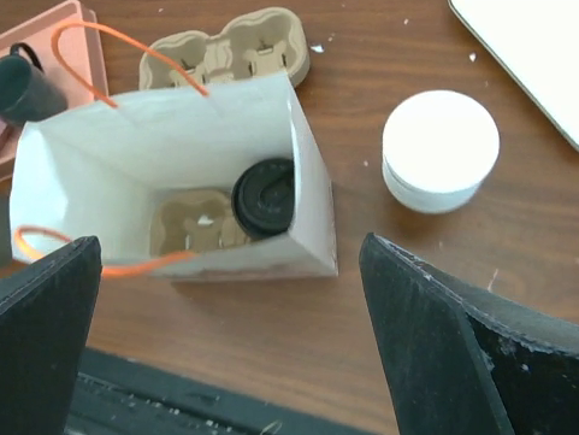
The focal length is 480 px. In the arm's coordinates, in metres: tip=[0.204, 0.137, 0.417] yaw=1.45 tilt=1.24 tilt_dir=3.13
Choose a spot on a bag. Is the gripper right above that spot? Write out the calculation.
Bag: at (99, 164)
Where the gripper would land: (346, 327)
Error right in the picture ≈ -0.202 m
Error up in the picture ≈ 0.141 m
Picture right, in the arm's axes = (cos(yaw), sin(yaw)) = (cos(1.45), sin(1.45)) = (0.121, 0.993)
Picture up, in the arm's axes = (-sin(yaw), cos(yaw)) = (-0.993, 0.121)
Move = error right × picture right + error up × picture up = -0.202 × (0.121, 0.993) + 0.141 × (-0.993, 0.121) = (-0.164, -0.184) m
Target = tip + move = (0.204, 0.137) + (-0.164, -0.184) = (0.040, -0.047) m
Distance to move = √((-0.164)² + (-0.184)²) = 0.246 m
Lined up (within 0.02 m)? 0.246 ≥ 0.02, so no
